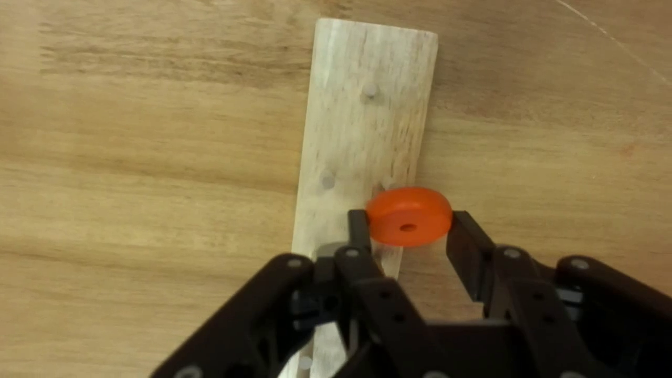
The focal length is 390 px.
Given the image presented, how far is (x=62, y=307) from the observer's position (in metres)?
0.198

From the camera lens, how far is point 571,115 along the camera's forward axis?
18.8cm

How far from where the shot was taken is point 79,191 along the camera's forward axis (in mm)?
185

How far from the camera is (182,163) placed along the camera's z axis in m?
0.185

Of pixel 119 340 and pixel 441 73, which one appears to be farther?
pixel 119 340

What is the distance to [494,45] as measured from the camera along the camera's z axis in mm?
179

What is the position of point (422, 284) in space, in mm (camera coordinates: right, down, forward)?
(45, 49, 204)

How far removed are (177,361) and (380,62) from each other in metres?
0.131

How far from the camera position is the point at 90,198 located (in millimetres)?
186

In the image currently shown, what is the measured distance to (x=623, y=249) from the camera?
20.5 cm

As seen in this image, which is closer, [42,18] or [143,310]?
[42,18]

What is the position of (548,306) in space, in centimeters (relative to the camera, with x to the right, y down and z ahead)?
(5.1, 2.8, 9.3)

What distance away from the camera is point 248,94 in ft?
0.588

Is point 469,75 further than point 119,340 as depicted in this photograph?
No

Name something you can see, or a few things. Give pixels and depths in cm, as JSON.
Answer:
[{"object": "orange disk", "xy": [409, 218], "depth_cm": 15.3}]

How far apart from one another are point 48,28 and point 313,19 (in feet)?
0.382

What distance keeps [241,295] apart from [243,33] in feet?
0.403

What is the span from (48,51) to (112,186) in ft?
0.212
